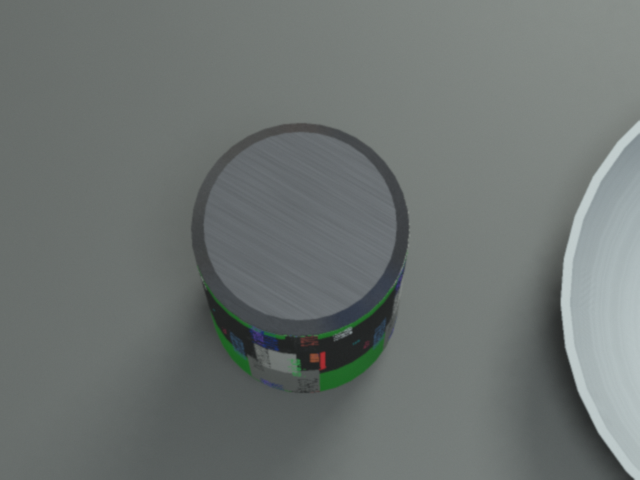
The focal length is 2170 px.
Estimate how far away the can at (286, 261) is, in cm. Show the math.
Physical size ≈ 6.4 cm
Opposite edges: (202, 282), (409, 231)
Size in the image = √((409 − 202)² + (282 − 231)²) = 213 px
Distance = focal length × physical size / size in the image = 2170 × 6.4 / 213 = 65.2 cm
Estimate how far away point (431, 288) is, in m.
0.772
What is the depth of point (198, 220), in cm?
65.4
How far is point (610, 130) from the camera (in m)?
0.784
